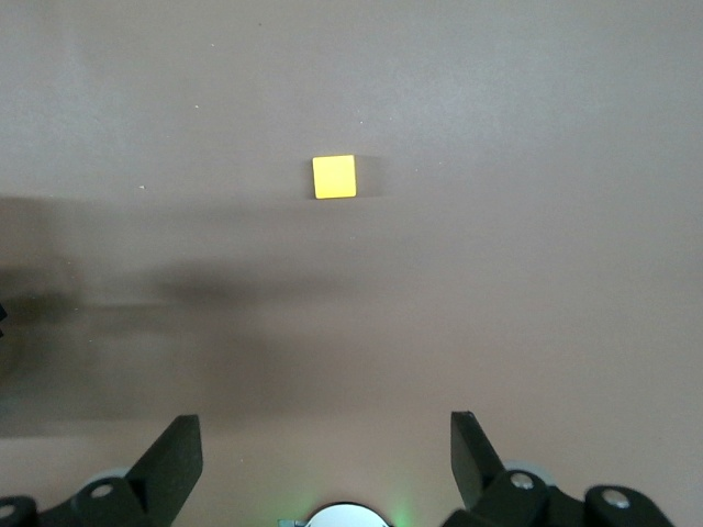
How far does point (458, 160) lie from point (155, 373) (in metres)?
0.547

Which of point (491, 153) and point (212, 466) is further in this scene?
point (212, 466)

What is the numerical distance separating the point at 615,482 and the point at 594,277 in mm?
353

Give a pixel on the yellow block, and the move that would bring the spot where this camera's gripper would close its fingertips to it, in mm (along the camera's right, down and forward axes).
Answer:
(333, 176), offset (-15, -171, 366)

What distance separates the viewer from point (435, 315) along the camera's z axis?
2.005 ft

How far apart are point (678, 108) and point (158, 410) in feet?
2.773

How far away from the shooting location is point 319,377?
64.4cm

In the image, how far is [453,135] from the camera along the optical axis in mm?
546

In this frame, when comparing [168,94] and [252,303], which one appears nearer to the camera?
[168,94]

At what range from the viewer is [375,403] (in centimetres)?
65.2

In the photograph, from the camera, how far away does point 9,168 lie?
57.8 centimetres

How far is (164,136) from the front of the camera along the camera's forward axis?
56.0cm

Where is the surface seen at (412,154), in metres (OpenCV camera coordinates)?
(0.076, -0.145, 0.554)

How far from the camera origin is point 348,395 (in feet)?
2.135

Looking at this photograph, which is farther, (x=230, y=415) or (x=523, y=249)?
(x=230, y=415)

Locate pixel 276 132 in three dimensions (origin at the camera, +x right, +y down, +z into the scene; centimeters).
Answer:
(-10.2, -17.3, 55.3)

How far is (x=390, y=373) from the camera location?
0.638 metres

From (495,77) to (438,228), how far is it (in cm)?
20.1
